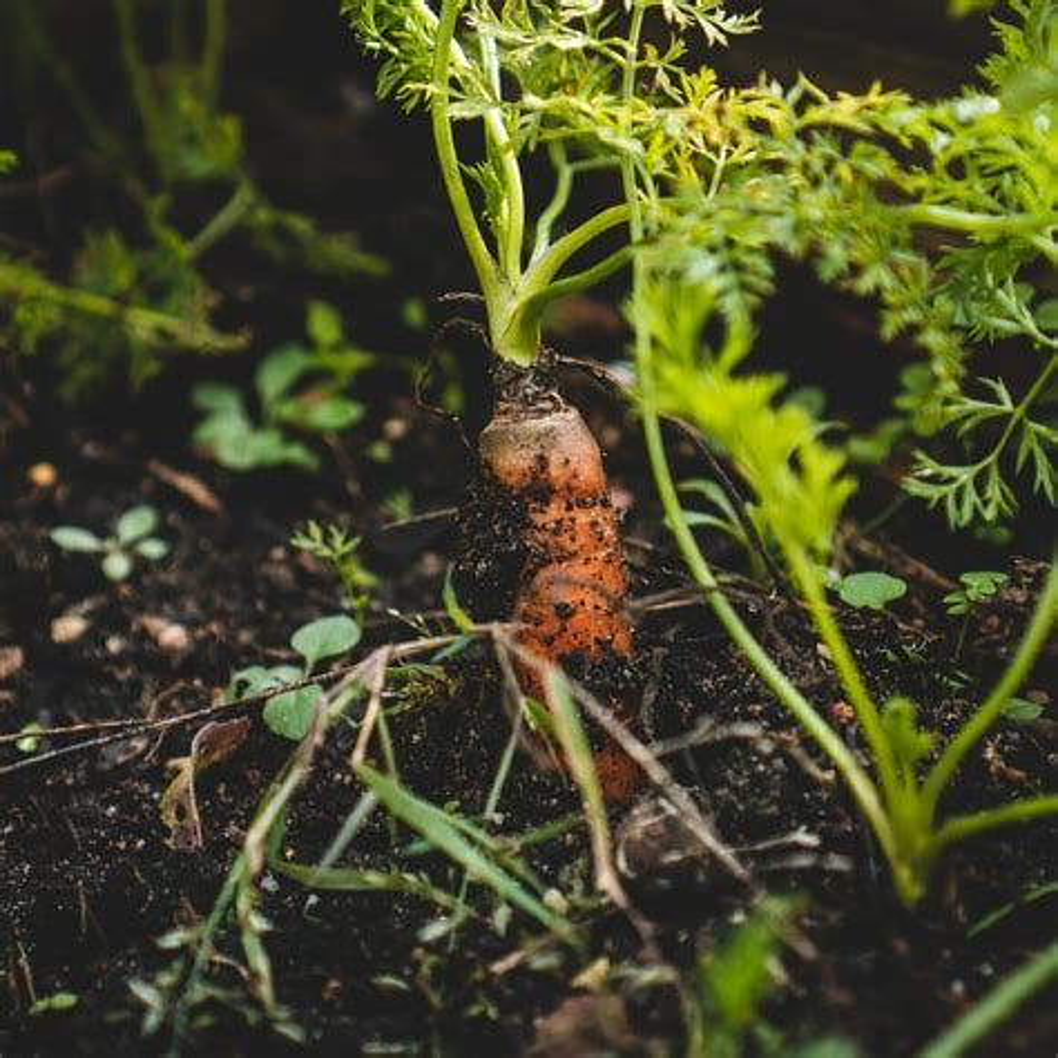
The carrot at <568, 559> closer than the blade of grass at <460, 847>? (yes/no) No.
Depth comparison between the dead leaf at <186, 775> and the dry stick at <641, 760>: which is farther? The dead leaf, it's more distant.
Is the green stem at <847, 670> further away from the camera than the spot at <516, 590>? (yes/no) No.
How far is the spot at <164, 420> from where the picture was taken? Its depth is about 65.0 centimeters.
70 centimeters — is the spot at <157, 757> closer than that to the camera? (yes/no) Yes.
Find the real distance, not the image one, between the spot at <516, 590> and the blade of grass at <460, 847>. Roughly 7.9 centimeters.
